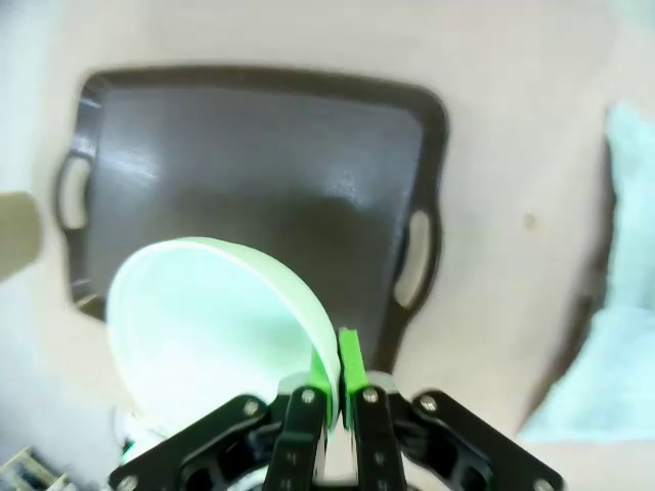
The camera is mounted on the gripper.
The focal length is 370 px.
<question>What's the depth of the surface at (434, 315) in this frame, in metres?</question>
<answer>0.334</answer>
<question>depth of the surface at (120, 317)
Measure in metres.</question>
<answer>0.143</answer>
<question>what depth is the surface at (321, 74) at
Measure in metres.</question>
<answer>0.282</answer>
